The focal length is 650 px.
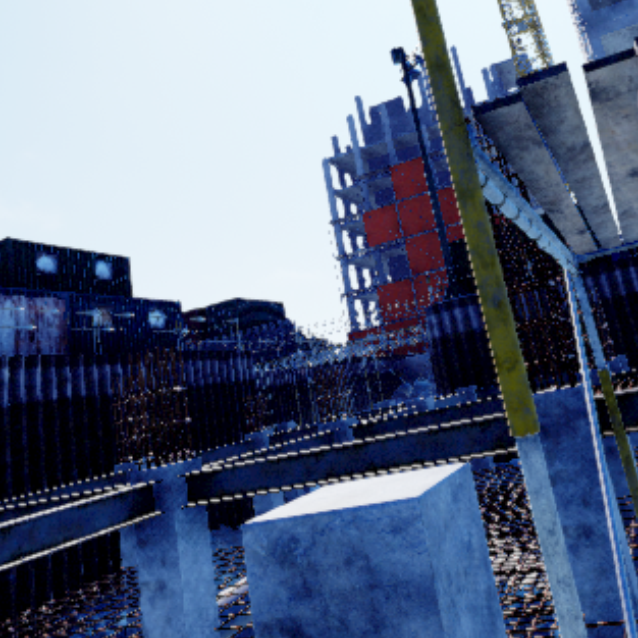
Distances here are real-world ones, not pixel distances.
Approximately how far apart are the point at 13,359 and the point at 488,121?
18.8 metres

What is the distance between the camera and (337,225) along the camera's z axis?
7154cm

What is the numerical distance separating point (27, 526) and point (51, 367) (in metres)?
13.4

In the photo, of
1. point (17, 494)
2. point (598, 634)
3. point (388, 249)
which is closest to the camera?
point (598, 634)

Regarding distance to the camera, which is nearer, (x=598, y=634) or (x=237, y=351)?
(x=598, y=634)

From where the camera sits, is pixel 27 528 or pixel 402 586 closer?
pixel 402 586

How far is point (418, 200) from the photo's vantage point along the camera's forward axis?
6512 cm

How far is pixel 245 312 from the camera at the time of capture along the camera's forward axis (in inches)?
1815

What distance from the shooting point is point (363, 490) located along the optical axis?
2388 mm

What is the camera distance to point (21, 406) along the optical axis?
18763 mm

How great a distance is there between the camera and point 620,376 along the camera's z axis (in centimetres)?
1099

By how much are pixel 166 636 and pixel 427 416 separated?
19.1ft

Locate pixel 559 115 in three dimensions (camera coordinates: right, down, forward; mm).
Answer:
(914, -771, 2286)

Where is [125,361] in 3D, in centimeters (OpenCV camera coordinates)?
(-601, 114, 2238)

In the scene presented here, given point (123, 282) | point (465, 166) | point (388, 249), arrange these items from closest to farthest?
1. point (465, 166)
2. point (123, 282)
3. point (388, 249)

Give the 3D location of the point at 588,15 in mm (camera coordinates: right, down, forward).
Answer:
(17071, -19202, 37034)

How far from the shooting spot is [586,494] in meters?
6.38

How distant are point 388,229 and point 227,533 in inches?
1819

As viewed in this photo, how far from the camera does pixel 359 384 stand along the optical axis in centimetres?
4750

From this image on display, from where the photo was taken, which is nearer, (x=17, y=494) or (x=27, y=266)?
(x=17, y=494)

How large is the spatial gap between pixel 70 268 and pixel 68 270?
0.60 ft

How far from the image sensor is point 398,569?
2.01 meters

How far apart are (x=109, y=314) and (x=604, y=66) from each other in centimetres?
2508
